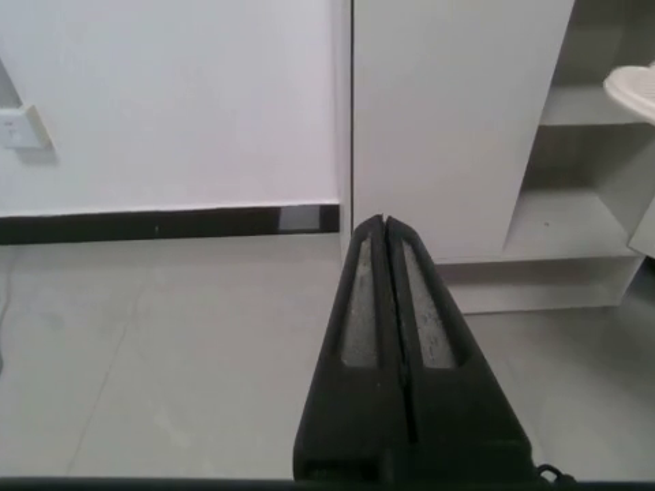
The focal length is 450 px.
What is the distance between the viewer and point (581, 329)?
0.699 meters

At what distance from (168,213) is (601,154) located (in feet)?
2.491

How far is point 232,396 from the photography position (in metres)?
0.625

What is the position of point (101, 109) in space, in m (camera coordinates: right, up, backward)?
(-0.356, 0.215, -0.711)

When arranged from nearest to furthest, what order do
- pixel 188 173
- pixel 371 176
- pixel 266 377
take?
1. pixel 371 176
2. pixel 266 377
3. pixel 188 173

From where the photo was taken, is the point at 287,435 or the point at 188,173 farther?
the point at 188,173

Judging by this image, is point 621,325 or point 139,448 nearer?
point 139,448

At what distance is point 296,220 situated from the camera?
84.9 centimetres

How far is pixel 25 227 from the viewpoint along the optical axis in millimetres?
830

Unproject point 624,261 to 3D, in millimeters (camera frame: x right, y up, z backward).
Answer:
(465, -24, -665)

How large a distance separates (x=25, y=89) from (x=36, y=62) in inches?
1.98

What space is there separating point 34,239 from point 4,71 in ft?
1.019

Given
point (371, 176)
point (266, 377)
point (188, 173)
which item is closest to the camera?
point (371, 176)

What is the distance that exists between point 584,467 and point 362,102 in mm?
530

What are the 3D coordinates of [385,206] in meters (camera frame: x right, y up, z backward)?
(0.073, 0.049, -0.559)

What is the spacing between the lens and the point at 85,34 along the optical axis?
2.111 feet

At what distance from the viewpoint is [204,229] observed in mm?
851

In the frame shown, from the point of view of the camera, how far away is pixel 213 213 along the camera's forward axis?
2.728 feet

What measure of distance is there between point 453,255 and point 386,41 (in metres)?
0.313

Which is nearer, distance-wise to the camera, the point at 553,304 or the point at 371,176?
the point at 371,176

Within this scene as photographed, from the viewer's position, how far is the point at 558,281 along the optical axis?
0.748 metres

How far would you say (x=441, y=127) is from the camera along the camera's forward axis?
0.495m

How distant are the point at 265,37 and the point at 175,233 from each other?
0.399m
